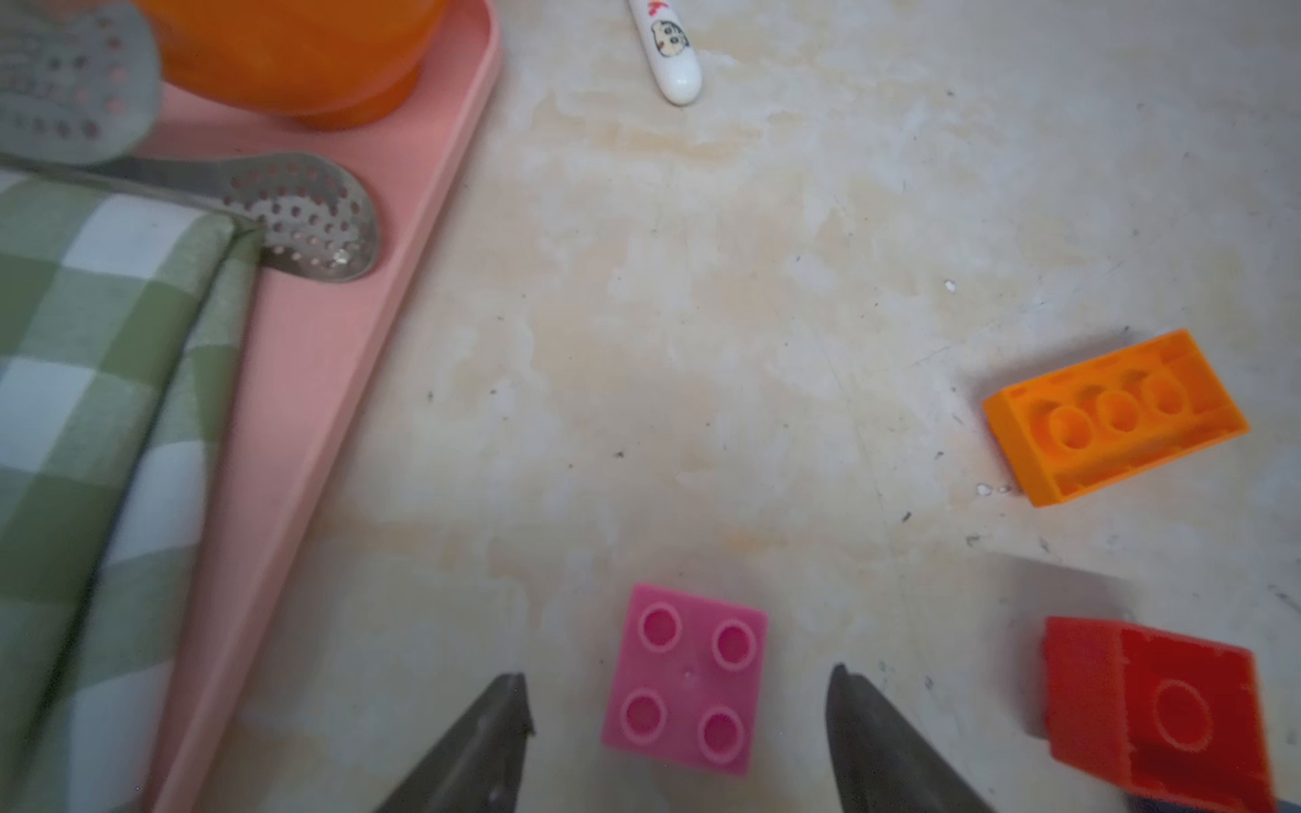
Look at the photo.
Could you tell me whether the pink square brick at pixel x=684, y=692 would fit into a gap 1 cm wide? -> no
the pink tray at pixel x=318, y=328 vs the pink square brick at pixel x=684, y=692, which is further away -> pink tray
